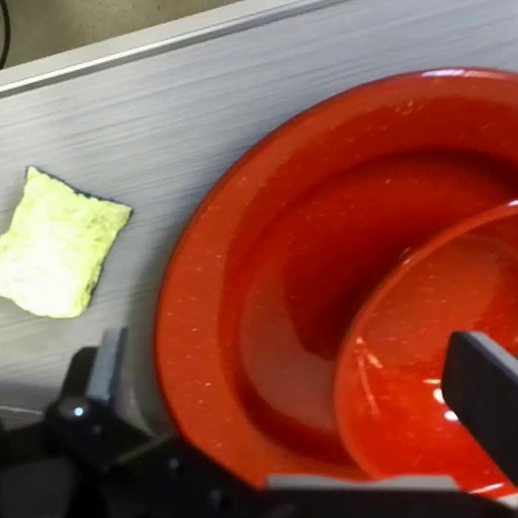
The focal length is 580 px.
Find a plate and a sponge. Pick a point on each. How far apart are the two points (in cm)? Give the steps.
Plate: pixel (277, 292), depth ~ 30.1 cm
Sponge: pixel (54, 251), depth ~ 28.6 cm
Difference in the image plane ~ 11.4 cm
Depth difference = 30.1 - 28.6 = 1.5 cm
Distance = sqrt(difference in the image plane**2 + depth difference**2) = sqrt(11.4**2 + 1.5**2) = 11.5 cm
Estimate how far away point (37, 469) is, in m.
0.112
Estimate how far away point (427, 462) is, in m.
0.294
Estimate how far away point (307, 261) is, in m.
0.294
